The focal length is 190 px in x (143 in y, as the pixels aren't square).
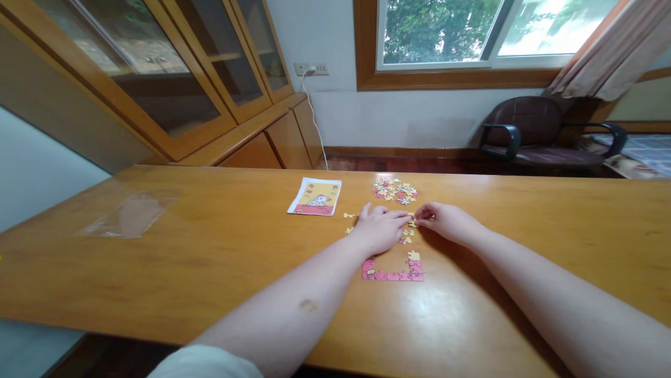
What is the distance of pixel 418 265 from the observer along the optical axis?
1.071 ft

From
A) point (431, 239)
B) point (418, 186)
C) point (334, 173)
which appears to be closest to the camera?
point (431, 239)

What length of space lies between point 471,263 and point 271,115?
1.227 metres

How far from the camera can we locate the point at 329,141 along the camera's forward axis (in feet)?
6.019

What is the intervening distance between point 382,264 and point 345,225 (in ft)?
0.406

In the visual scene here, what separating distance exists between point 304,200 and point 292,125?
1.001m

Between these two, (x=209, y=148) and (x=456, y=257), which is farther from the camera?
(x=209, y=148)

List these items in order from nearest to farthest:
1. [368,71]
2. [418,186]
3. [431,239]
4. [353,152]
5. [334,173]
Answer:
[431,239]
[418,186]
[334,173]
[368,71]
[353,152]

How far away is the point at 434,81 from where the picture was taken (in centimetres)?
137.3

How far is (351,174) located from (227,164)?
56.1cm

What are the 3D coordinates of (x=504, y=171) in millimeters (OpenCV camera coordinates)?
(1461, -207, 1548)

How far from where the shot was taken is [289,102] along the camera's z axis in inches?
51.26

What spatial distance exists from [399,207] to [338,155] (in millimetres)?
1593

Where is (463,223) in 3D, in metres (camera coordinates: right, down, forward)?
(0.210, 0.075, 0.300)

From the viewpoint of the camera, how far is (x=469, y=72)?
1.288m

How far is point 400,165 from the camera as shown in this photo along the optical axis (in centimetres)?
181.5

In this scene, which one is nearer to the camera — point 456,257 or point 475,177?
point 456,257

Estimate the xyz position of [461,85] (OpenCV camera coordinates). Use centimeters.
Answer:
(94.7, -102.8, 137.9)

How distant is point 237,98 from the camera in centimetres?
178.7

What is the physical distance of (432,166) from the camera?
1756mm

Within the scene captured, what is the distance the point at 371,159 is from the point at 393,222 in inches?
64.74

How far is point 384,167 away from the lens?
185.6 cm

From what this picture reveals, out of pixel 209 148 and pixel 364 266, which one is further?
pixel 209 148
